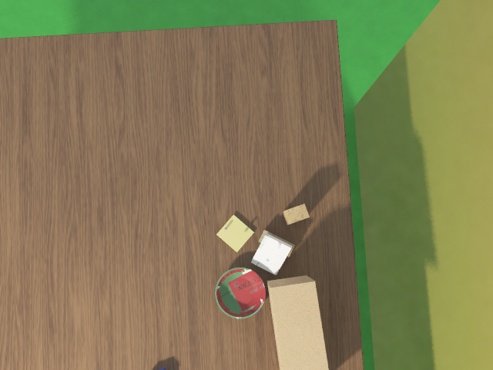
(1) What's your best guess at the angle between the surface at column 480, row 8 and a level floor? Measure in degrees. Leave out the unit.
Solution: 90
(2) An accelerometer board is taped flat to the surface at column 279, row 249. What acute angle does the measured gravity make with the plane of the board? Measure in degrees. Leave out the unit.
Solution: 52
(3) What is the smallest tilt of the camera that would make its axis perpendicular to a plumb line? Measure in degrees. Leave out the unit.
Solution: 84
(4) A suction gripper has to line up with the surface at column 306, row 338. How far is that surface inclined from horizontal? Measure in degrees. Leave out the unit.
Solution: 0
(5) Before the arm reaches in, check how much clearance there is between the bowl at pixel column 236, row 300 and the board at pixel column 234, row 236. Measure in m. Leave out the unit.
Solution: 0.040
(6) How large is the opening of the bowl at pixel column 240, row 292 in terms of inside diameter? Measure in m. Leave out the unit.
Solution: 0.106
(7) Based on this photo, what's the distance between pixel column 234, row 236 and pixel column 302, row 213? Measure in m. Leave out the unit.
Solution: 0.175
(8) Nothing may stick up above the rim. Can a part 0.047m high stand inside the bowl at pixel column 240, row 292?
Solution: No.
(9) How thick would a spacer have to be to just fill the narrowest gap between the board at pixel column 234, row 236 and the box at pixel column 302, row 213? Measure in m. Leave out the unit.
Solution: 0.078
